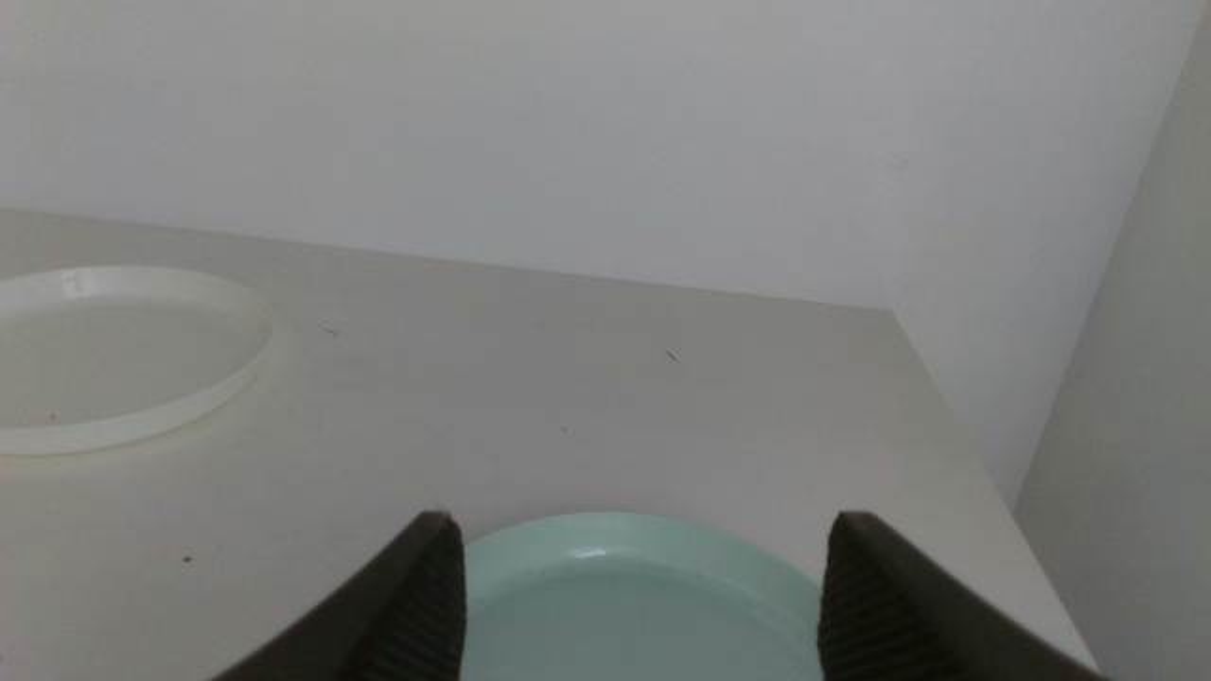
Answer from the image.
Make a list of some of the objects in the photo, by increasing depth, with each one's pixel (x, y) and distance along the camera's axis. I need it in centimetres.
light green plate: [591, 596], 34.1 cm
white plate: [91, 356], 47.1 cm

